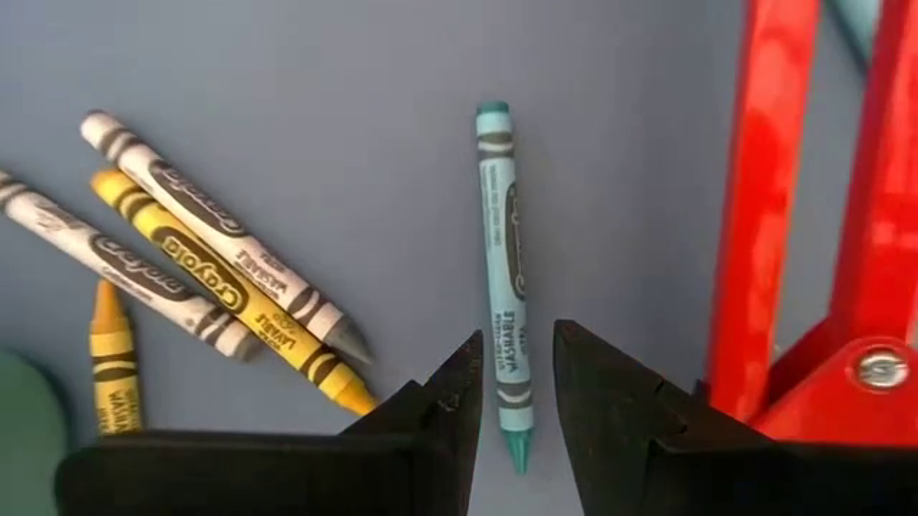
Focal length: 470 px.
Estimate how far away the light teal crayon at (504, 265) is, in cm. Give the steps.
Actual span ≈ 9.2 cm
Opposite edges: (492, 102), (521, 473)
Span in the image = √((521 - 492)² + (473 - 102)²) = 372 px
Depth = focal length × actual span / span in the image = 470 × 9.2 / 372 = 11.6 cm
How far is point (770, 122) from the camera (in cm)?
8.2
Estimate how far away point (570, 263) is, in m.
0.118
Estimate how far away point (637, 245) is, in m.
0.118
